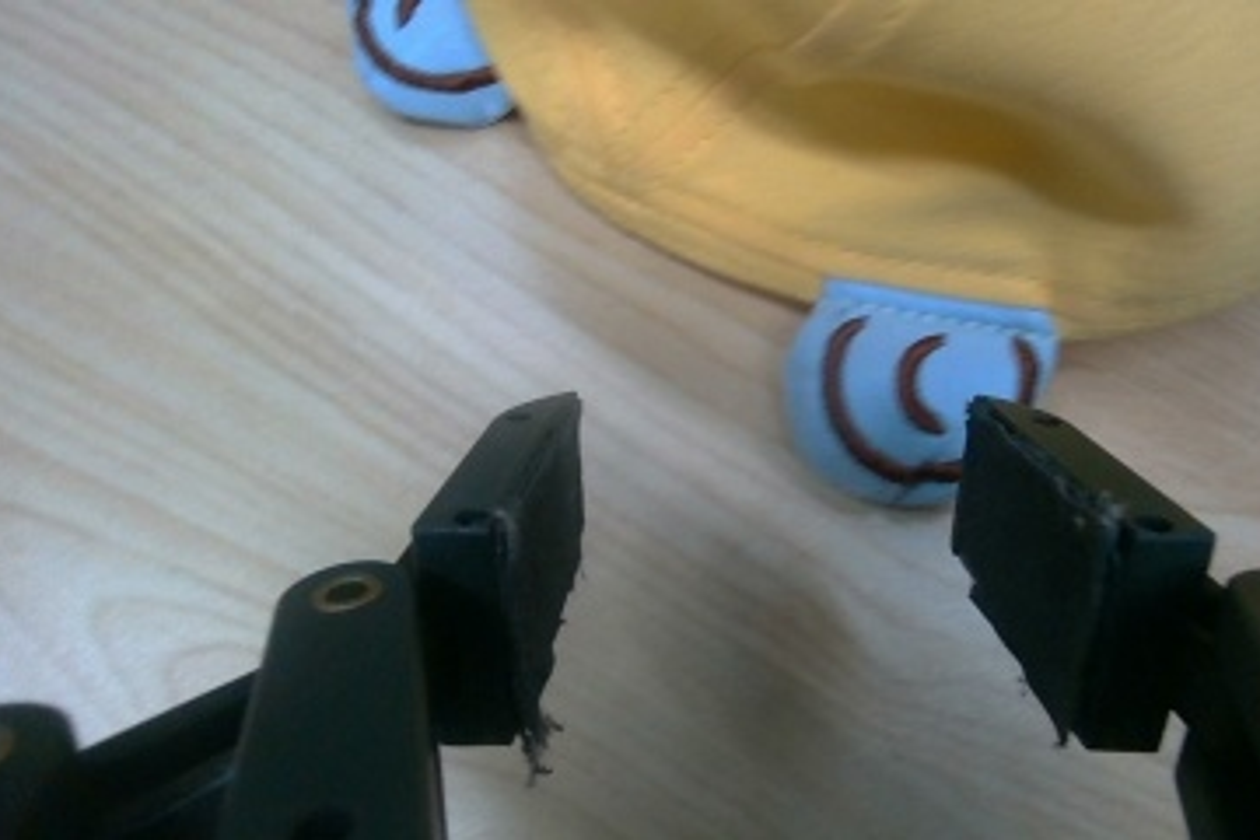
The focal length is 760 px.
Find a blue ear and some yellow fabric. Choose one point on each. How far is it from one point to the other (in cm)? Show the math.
Blue ear: pixel (901, 355), depth ≈ 12.7 cm
Yellow fabric: pixel (1107, 162), depth ≈ 11.0 cm
Gap across the image ≈ 3.7 cm
Depth gap = 12.7 − 11.0 = 1.7 cm
Straight-line distance = √(gap across the image² + depth gap²) = √(3.7² + 1.7²) = 4.1 cm
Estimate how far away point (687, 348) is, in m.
0.147
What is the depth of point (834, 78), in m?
0.115
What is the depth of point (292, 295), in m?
0.144
